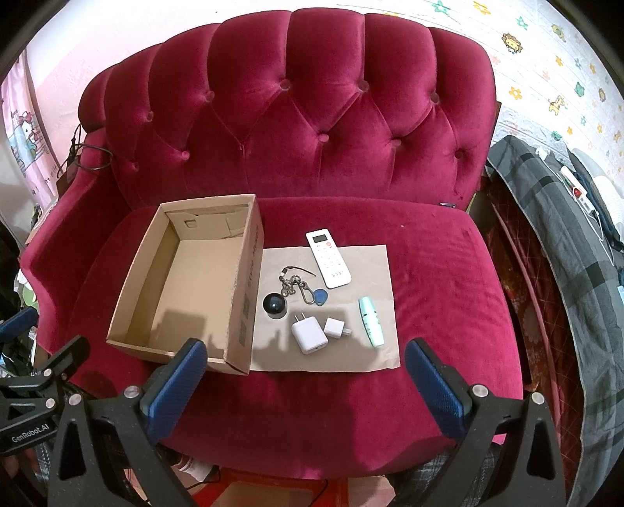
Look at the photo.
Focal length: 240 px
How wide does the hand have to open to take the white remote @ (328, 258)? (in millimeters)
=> 49 mm
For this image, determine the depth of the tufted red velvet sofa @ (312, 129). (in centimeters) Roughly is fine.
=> 48 cm
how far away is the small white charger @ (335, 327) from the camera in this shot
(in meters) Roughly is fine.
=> 0.38 m
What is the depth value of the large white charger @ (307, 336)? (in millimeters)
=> 365 mm
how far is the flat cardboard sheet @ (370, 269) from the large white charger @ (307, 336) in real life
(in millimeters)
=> 180 mm
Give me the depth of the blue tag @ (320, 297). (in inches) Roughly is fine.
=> 17 in
